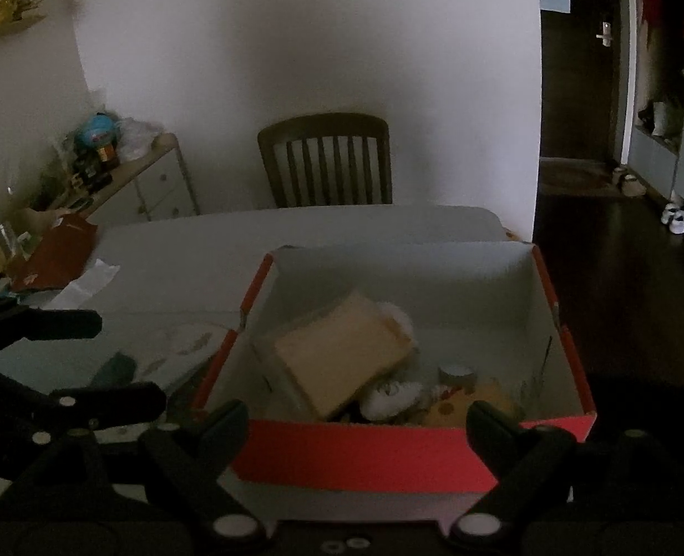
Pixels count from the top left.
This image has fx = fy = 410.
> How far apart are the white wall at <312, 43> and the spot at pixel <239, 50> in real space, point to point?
22.6 cm.
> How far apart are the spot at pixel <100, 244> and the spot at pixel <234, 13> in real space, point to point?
80.9 cm.
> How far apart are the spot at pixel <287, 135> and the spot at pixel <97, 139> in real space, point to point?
64.0 cm.
